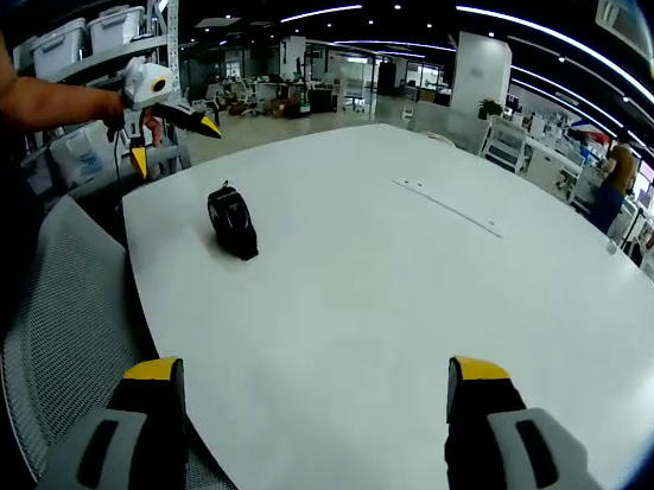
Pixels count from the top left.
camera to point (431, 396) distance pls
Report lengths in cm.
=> About 20.9 cm
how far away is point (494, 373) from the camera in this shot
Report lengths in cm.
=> About 8.1 cm
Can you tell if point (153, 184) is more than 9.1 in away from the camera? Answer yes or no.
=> Yes
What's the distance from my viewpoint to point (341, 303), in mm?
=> About 303 mm
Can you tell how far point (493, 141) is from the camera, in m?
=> About 2.186 m
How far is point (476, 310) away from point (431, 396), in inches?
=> About 5.8 in
